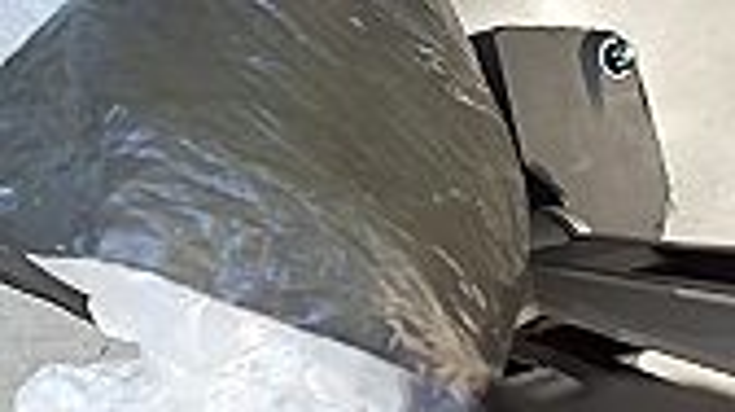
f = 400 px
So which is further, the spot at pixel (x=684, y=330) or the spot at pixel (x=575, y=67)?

spot at pixel (x=575, y=67)

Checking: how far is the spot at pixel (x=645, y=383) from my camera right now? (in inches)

6.7

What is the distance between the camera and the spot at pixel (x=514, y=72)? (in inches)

19.9

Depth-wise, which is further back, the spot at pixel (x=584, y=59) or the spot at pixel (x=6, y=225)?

spot at pixel (x=584, y=59)

